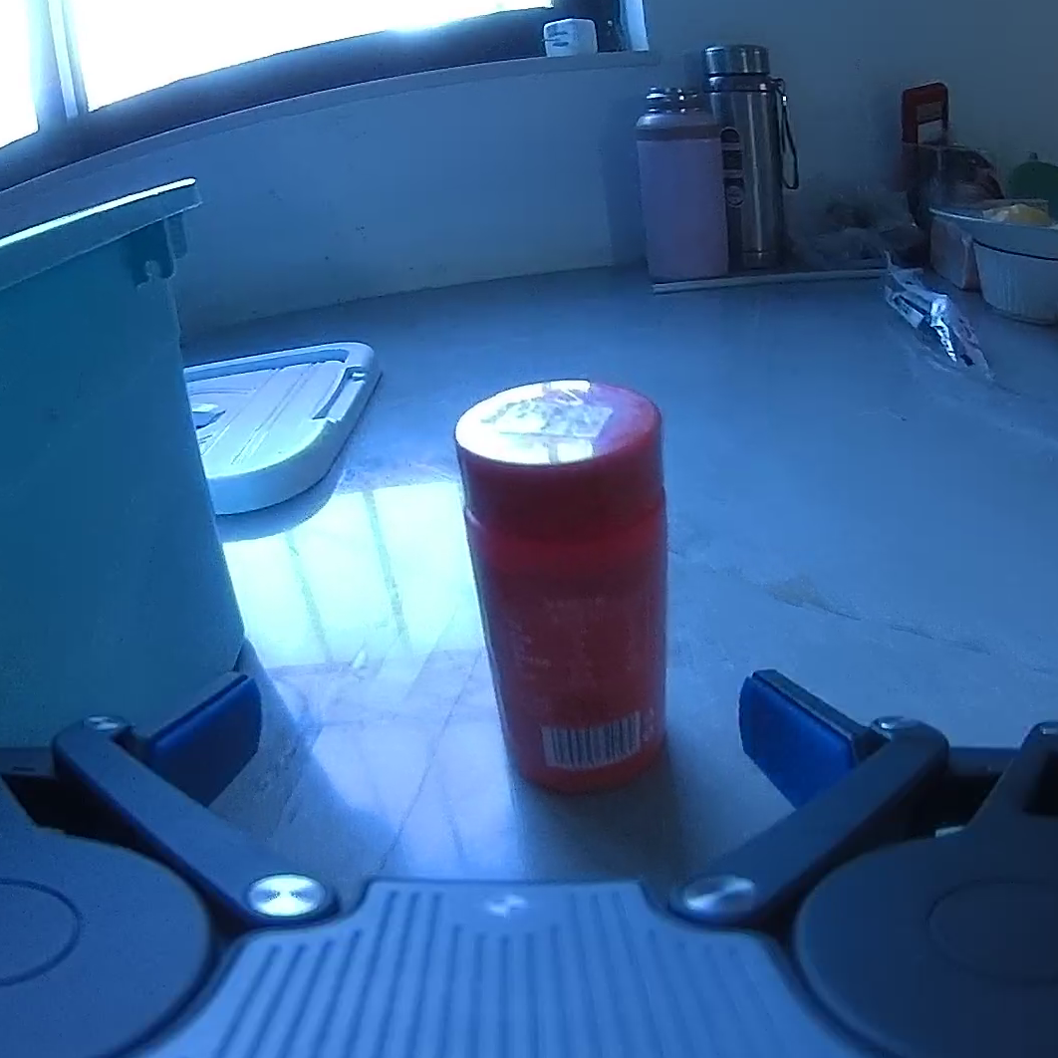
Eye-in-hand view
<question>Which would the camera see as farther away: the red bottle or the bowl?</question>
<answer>The bowl</answer>
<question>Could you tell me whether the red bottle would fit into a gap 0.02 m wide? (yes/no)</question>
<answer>No</answer>
